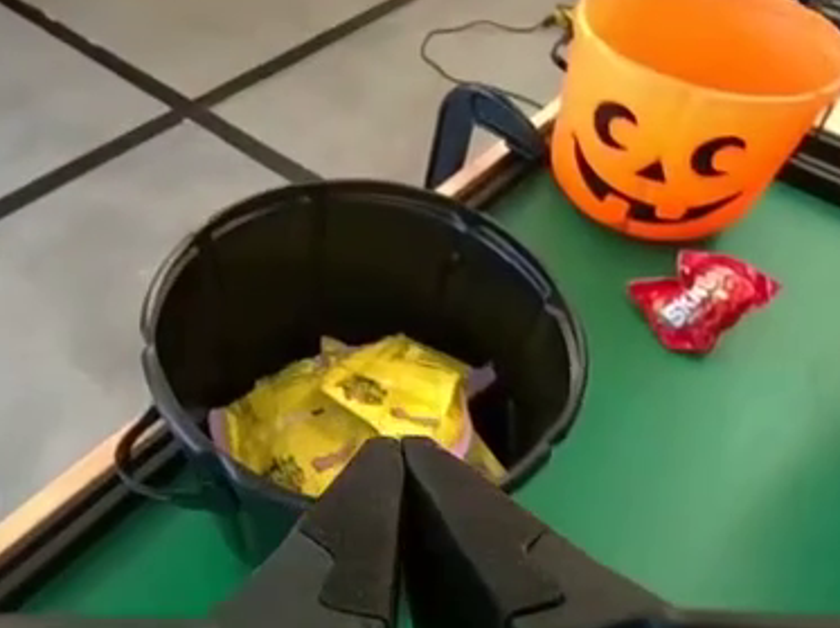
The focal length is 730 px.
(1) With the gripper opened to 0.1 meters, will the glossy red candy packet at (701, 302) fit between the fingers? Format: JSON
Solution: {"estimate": true}
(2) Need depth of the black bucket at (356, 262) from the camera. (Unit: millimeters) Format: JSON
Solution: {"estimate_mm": 371}
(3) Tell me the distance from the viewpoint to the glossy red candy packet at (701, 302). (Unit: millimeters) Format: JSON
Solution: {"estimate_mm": 460}
